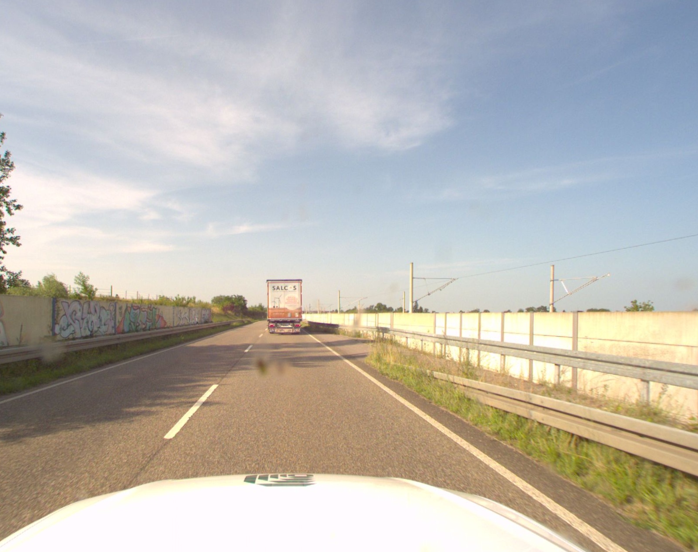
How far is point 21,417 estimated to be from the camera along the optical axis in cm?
545

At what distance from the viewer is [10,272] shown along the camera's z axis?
14.8 metres

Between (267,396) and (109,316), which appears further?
(109,316)

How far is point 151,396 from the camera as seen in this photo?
724cm

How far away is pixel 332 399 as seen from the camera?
7321 millimetres

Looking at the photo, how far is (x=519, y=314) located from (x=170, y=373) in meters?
17.3

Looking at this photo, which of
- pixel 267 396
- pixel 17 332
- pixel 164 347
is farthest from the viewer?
pixel 164 347

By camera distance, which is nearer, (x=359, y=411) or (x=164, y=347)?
(x=359, y=411)

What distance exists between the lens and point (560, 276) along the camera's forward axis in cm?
4172

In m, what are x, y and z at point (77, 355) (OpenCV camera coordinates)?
(-8.42, 2.39, 11.75)

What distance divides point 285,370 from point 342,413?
16.0 ft

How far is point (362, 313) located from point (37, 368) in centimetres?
5253

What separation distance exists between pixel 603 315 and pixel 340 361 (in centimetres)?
1025

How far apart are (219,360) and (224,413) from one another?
752cm

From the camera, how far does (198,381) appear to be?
8.86m

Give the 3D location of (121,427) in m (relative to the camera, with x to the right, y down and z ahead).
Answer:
(-3.03, 1.99, 5.09)

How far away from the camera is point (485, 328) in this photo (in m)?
25.3

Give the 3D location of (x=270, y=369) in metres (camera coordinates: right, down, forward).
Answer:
(-2.14, 2.46, 11.02)

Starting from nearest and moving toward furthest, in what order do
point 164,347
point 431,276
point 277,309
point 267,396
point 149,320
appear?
point 267,396, point 164,347, point 149,320, point 277,309, point 431,276

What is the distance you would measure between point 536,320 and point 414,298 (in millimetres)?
19482

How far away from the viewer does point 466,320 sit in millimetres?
27667

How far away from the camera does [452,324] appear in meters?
29.7

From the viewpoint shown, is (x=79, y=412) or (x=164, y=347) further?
(x=164, y=347)
